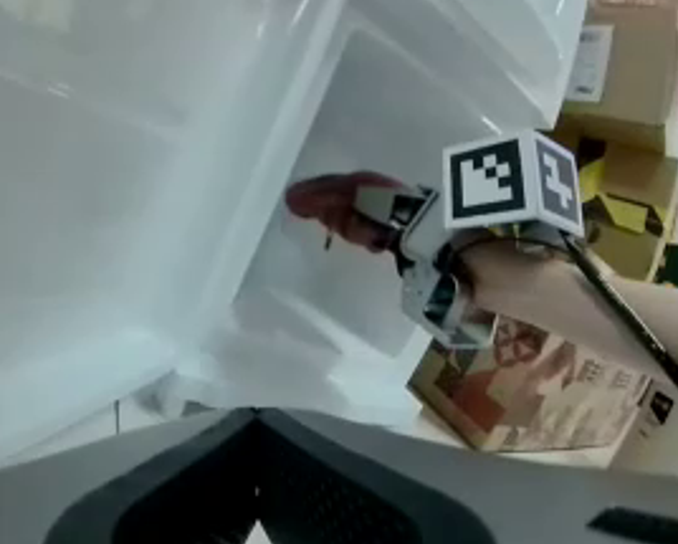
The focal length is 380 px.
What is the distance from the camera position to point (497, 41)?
29.9 centimetres

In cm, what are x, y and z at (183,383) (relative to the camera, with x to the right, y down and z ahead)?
(-11.6, 8.8, 27.5)

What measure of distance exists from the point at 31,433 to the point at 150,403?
0.151m

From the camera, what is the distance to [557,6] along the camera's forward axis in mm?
363

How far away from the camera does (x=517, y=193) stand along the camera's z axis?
0.237 meters

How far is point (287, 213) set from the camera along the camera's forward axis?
49.1 cm

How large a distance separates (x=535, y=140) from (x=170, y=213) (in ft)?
0.798

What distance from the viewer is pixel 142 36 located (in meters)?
0.139

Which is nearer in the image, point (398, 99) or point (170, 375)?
point (170, 375)

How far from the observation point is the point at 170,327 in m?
0.258

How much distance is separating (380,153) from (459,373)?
34.0 cm

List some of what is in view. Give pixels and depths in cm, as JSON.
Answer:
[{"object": "cloth", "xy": [337, 203], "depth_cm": 37.3}]

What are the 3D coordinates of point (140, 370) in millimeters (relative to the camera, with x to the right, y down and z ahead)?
(-125, 67, 224)

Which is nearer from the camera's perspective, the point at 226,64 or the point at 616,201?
the point at 226,64

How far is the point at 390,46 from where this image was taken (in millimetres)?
307

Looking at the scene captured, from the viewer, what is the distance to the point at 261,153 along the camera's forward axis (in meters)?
0.246

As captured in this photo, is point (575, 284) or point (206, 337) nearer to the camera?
point (575, 284)

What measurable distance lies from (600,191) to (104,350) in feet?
2.502
